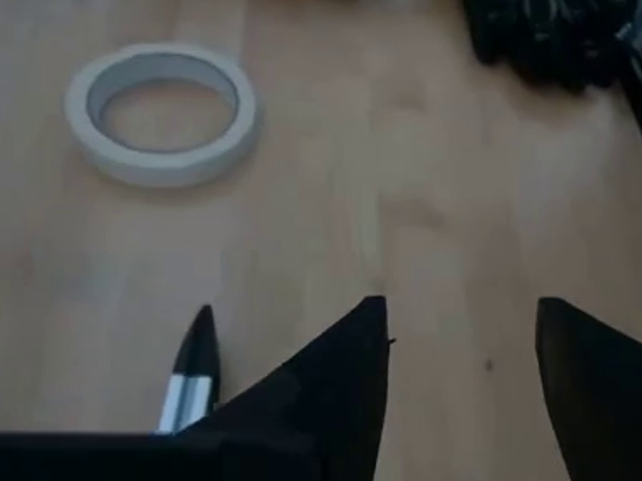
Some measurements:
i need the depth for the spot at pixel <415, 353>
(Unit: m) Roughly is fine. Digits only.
0.28

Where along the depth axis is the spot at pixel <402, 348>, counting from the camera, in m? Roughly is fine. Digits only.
0.28

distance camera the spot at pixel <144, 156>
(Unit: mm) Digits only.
313

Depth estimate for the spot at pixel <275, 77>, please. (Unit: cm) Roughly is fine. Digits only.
38

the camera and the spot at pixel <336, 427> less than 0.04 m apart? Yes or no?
no

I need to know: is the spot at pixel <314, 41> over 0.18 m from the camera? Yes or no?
yes

